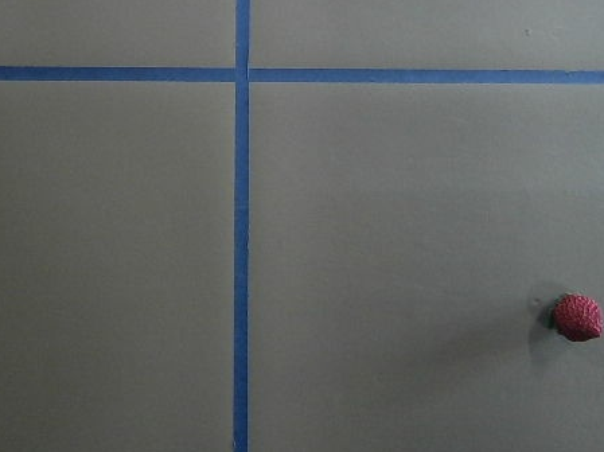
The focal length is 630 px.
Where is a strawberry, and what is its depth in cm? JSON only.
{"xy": [576, 314], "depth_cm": 41.2}
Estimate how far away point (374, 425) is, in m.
0.43
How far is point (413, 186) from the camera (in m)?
0.44
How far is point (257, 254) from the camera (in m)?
0.43
